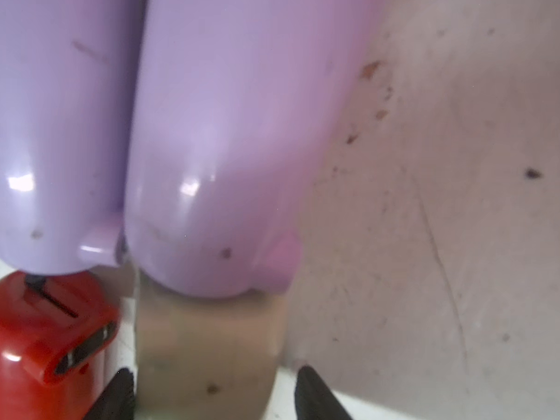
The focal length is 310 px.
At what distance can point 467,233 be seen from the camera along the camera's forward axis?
0.085 m

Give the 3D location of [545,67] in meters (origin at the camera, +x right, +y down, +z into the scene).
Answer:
(0.050, -0.026, 0.072)

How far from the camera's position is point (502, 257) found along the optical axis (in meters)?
0.086

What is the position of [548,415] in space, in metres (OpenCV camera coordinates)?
(0.069, 0.051, 0.100)

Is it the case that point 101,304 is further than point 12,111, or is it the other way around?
point 101,304

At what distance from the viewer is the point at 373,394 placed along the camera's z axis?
0.104 metres

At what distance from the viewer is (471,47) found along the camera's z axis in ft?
0.234

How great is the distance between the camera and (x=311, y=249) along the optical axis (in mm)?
90

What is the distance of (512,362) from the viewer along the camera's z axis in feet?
0.315

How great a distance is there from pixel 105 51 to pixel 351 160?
5.8cm

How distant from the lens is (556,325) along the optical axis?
91 millimetres

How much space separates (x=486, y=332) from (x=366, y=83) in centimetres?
6.8

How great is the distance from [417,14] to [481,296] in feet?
0.211

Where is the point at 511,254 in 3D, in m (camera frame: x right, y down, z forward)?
(0.052, 0.010, 0.086)

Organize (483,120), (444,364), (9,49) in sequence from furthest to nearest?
(444,364)
(483,120)
(9,49)

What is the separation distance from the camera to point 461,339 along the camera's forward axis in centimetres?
9.5

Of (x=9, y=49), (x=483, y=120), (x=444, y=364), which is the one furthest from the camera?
(x=444, y=364)

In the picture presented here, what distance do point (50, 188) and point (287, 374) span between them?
0.291 feet

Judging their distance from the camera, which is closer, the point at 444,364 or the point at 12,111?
the point at 12,111

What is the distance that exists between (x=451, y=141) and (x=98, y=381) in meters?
0.115

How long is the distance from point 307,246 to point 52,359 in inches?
2.87

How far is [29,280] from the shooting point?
8.0 cm

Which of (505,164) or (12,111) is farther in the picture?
(505,164)
